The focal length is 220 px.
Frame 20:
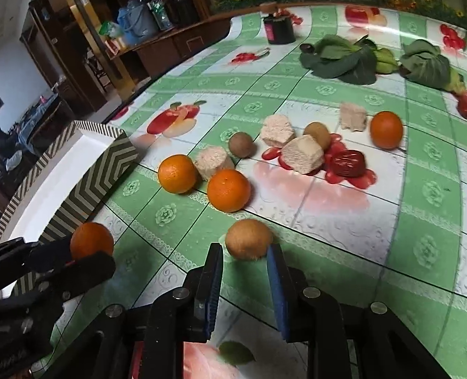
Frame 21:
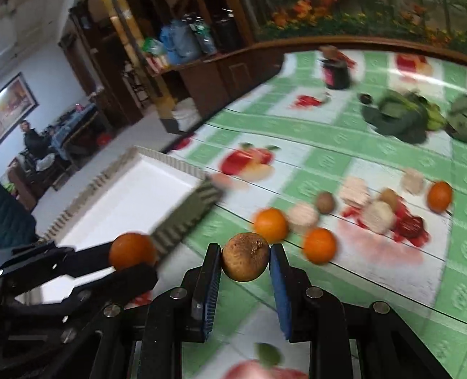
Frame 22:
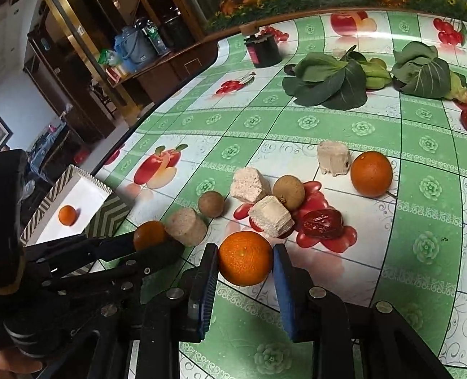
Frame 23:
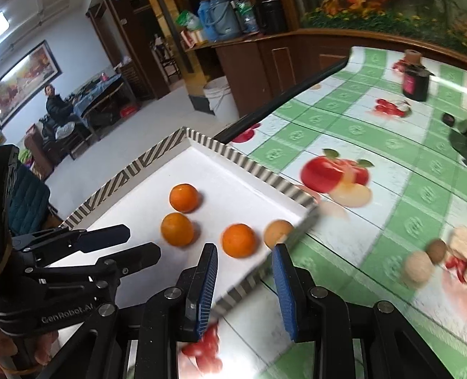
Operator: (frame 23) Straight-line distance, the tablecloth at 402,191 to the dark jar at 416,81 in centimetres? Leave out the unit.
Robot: 25.1
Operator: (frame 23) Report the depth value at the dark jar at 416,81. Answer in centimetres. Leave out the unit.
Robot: 25.7
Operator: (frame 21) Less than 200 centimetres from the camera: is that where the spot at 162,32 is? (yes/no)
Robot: yes
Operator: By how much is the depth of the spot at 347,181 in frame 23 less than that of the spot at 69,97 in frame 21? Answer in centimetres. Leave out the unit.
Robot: 325.7
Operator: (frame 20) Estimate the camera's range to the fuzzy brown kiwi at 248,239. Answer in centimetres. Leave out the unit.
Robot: 12.3
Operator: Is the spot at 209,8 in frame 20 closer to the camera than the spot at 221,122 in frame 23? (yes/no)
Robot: yes
